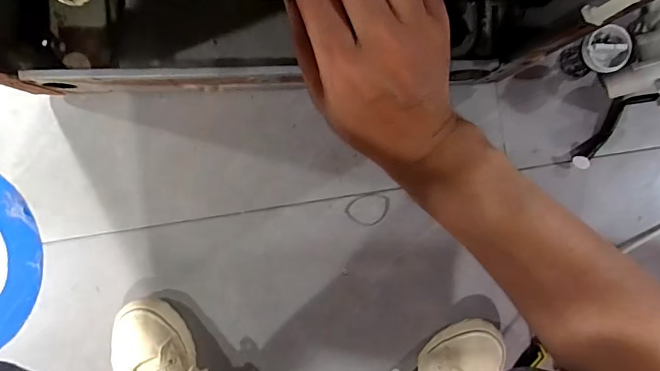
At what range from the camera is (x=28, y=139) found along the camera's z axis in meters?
0.57

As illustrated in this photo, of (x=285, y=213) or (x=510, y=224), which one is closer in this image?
(x=510, y=224)

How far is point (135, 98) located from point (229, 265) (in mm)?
265

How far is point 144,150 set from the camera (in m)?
0.57

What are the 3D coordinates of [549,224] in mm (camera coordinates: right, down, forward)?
(119, 21, 219)

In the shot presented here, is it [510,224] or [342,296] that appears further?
[342,296]

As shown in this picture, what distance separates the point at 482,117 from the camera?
0.58 metres

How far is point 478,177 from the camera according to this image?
0.23m

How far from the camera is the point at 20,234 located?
22.47 inches

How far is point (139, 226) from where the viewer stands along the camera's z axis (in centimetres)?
57.3

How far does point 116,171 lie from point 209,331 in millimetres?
261

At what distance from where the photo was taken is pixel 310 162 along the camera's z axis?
1.887 ft

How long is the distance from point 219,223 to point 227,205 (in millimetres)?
28

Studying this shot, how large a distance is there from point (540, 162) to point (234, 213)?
451mm

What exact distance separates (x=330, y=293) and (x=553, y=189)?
0.35 metres

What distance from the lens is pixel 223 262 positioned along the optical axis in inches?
22.70

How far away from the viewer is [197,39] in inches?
22.06

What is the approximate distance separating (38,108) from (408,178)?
558mm

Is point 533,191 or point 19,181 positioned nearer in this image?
point 533,191

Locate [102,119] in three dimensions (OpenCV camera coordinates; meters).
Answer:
(-0.312, -0.091, 0.556)

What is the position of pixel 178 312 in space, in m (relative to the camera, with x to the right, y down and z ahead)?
(-0.211, 0.178, 0.567)
